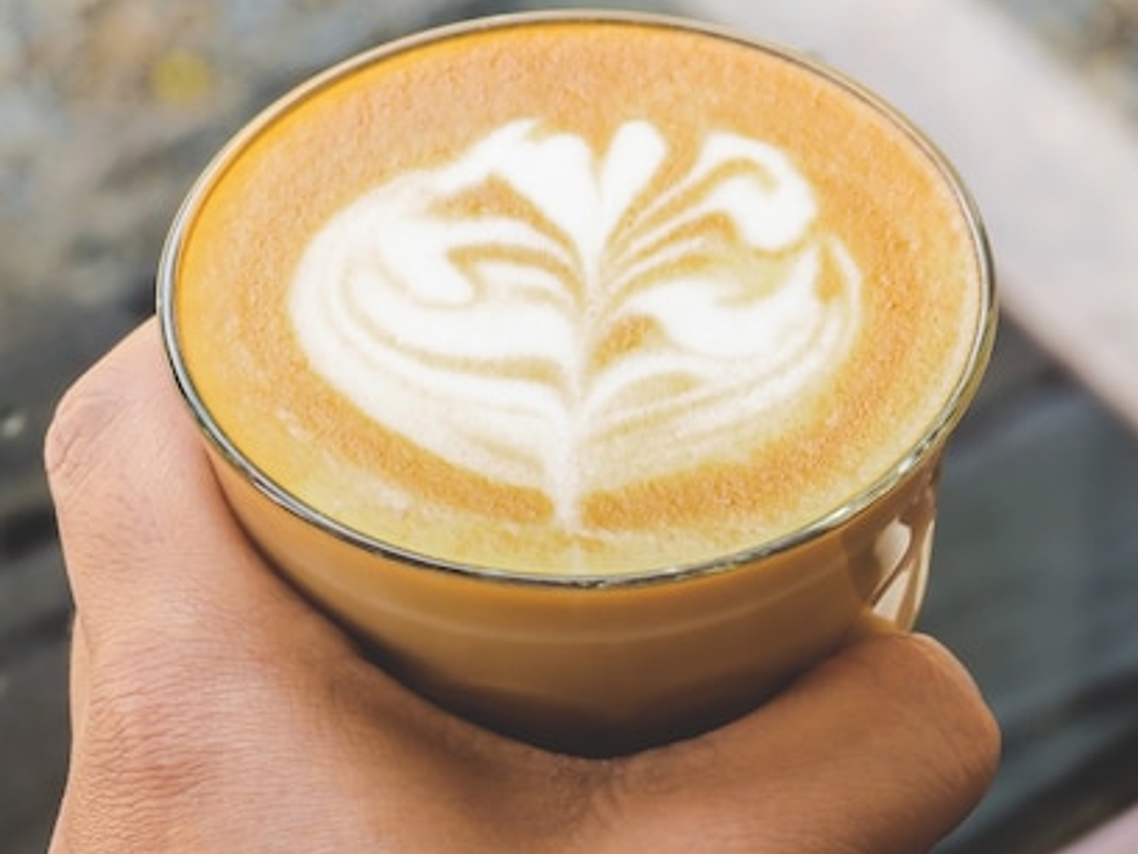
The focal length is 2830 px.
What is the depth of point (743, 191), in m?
0.336
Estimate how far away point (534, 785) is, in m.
0.312
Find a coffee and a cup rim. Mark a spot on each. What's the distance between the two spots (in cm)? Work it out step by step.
Coffee: at (587, 366), depth ≈ 32.1 cm
Cup rim: at (575, 579), depth ≈ 29.2 cm
Offset in the image plane ≈ 2.5 cm
Depth offset = 32.1 − 29.2 = 2.9 cm
Straight-line distance = √(offset in the image plane² + depth offset²) = √(2.5² + 2.9²) = 3.8 cm
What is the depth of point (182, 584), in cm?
31.9
